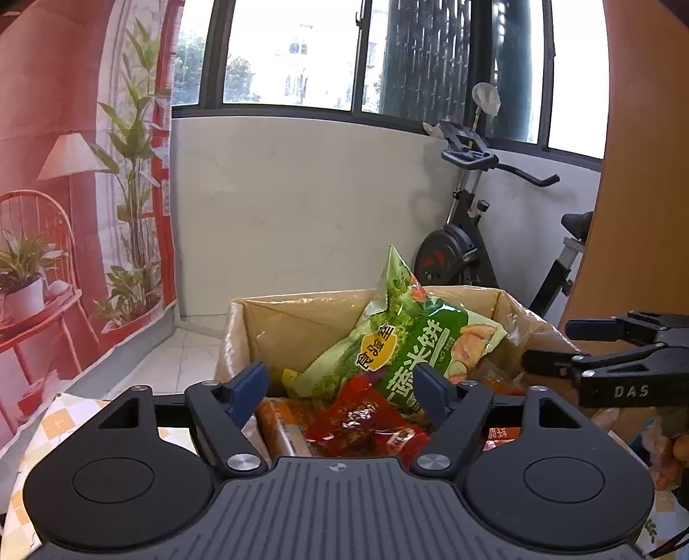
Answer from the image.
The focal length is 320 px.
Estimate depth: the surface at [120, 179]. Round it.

84 centimeters

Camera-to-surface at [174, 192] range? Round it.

129 centimeters

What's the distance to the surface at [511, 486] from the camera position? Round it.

5 centimeters

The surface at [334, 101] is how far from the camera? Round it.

146 centimeters

